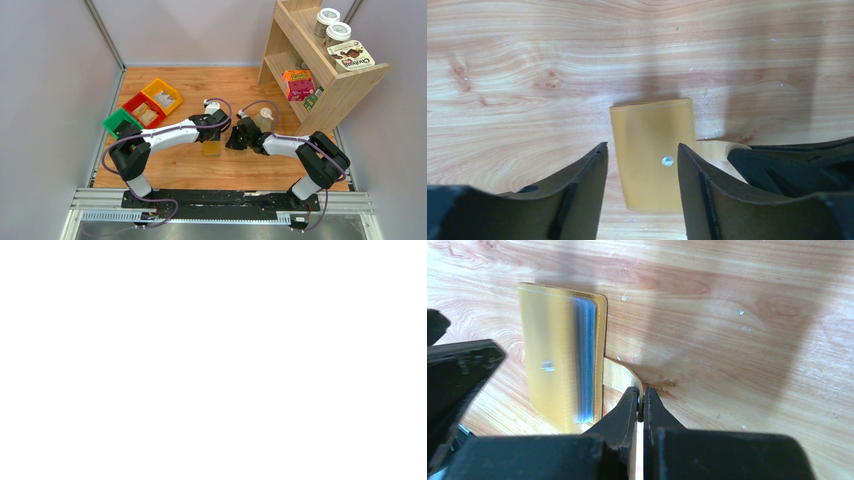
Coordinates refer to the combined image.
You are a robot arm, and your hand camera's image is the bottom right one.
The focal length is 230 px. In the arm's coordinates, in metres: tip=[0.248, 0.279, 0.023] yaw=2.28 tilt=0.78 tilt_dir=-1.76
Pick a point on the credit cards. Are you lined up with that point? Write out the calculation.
Credit cards: pixel (585, 360)
Spot straight below the gripper: (639, 389)
Gap right in the image ~ -0.035 m
Gap up in the image ~ 0.019 m
Image right, in the arm's axes = (cos(yaw), sin(yaw)) = (cos(2.28), sin(2.28)) = (-0.651, 0.759)
Image up, in the arm's axes = (-sin(yaw), cos(yaw)) = (-0.759, -0.651)
Move = gap right * image right + gap up * image up = -0.035 * (-0.651, 0.759) + 0.019 * (-0.759, -0.651) = (0.008, -0.039) m
New position = tip + move = (0.248, 0.279) + (0.008, -0.039) = (0.256, 0.240) m
Length of the move = sqrt(0.008**2 + (-0.039)**2) = 0.040 m
Lined up (within 0.02 m)? 0.040 >= 0.02, so no
